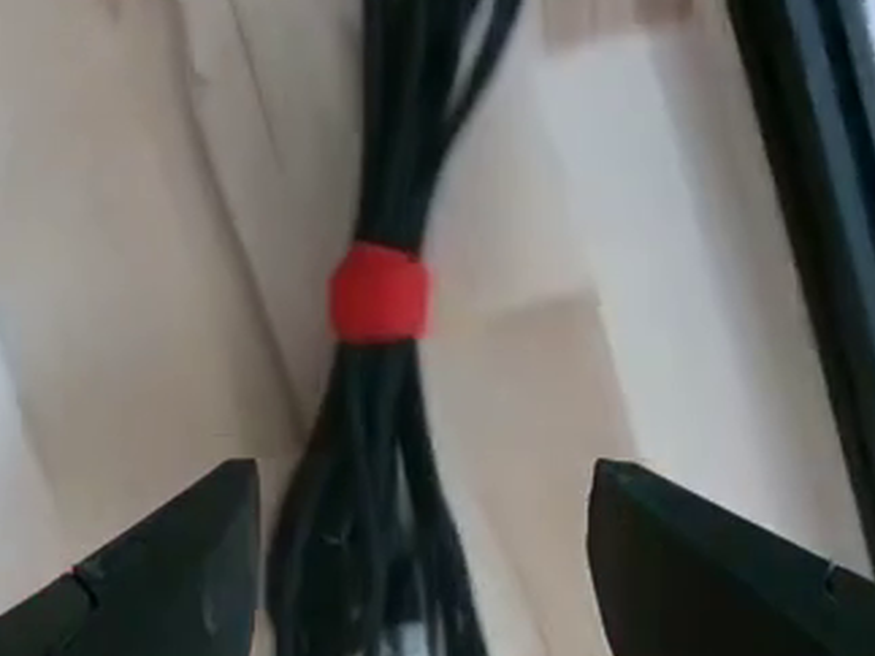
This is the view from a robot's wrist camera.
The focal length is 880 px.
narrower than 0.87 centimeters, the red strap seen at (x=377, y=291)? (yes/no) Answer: no
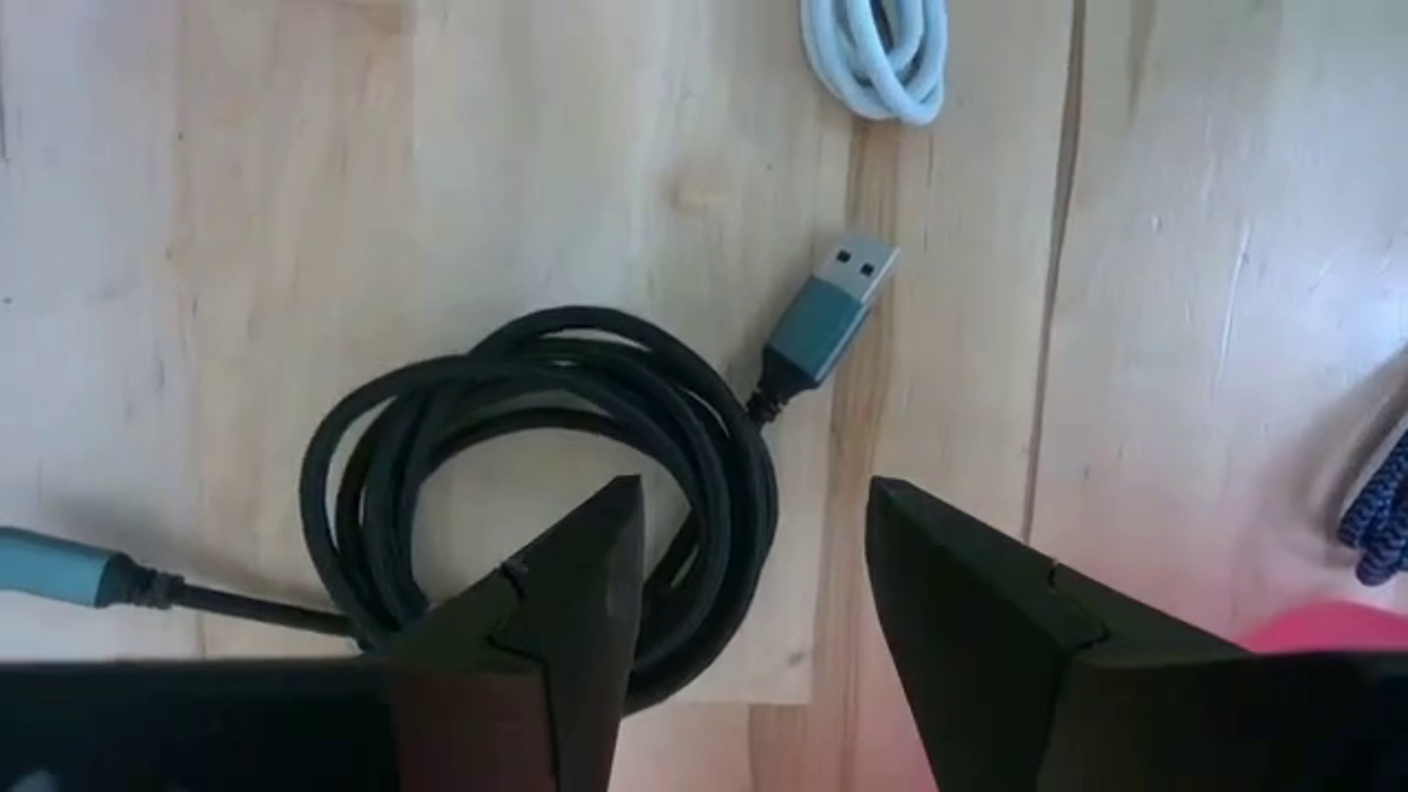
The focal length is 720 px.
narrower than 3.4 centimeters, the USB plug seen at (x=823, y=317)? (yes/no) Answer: yes
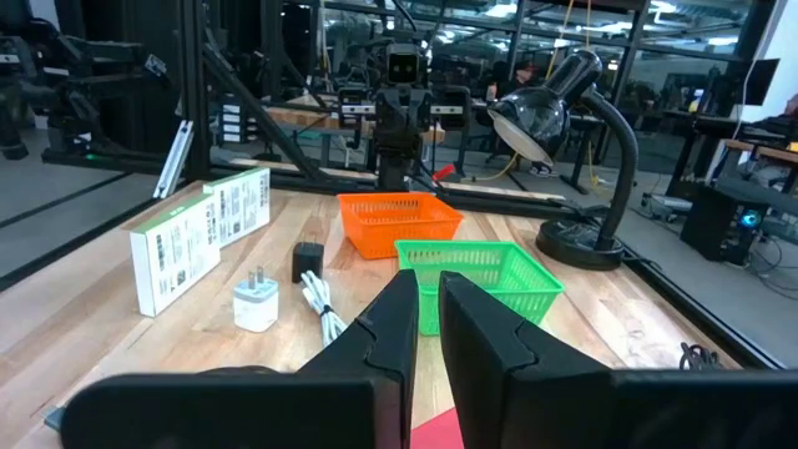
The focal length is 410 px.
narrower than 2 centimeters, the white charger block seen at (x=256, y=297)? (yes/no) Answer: no
